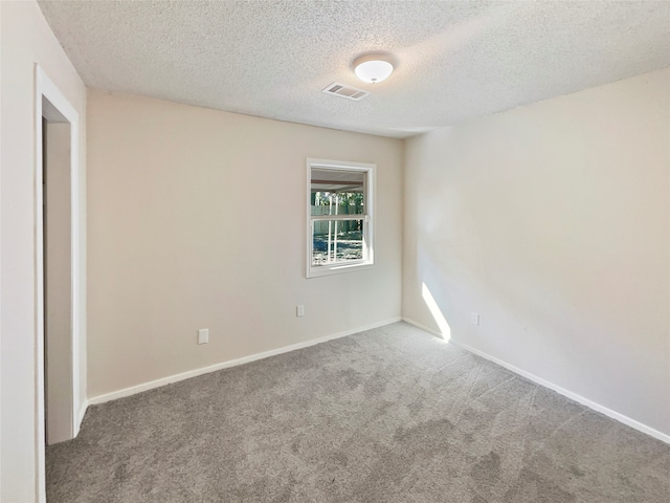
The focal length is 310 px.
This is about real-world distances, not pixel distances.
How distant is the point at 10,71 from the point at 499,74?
8.56 ft

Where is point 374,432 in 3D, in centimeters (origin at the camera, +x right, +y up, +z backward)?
(27, -122, -211)

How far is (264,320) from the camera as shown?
322 cm

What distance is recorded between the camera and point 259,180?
310 cm

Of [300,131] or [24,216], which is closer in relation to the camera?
[24,216]

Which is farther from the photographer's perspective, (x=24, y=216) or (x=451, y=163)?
(x=451, y=163)

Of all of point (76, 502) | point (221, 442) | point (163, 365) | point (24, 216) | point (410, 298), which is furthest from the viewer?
point (410, 298)

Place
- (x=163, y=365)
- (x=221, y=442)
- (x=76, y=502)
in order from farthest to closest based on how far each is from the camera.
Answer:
(x=163, y=365) → (x=221, y=442) → (x=76, y=502)

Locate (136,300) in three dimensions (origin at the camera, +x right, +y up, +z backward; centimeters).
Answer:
(-164, -40, -258)

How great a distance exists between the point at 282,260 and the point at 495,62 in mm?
2419

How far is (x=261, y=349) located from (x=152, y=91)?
8.09 feet

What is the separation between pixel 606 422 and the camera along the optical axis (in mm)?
2232

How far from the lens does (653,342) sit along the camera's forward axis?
2.11 meters

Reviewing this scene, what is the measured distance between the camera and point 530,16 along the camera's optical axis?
1523 mm

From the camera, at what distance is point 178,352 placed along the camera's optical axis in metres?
2.78

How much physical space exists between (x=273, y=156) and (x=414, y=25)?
1.89 m

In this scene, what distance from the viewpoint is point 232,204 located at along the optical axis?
2.97 meters

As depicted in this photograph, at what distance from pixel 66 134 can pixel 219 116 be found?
3.95ft

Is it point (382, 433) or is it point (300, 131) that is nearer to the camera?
point (382, 433)

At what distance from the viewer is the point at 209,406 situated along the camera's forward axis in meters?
2.40

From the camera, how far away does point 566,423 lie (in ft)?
7.26

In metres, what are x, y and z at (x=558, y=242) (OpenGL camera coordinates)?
(1.84, 0.07, -2.58)

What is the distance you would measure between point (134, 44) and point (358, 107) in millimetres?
1706
